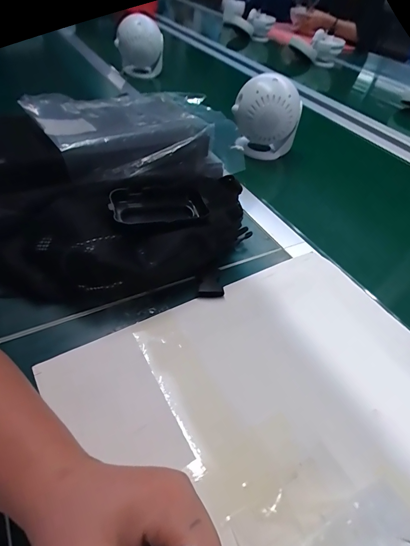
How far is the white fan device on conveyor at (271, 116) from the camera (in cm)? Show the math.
Edge pixels: (266, 72), (267, 160)
True size ≈ 16.0 cm
Size in pixels = sqrt((267 - 266)^2 + (160 - 72)^2) = 88 px
Focal length ≈ 330 px
Distance = focal length * true size / size in pixels = 330 * 16.0 / 88 = 60.0 cm
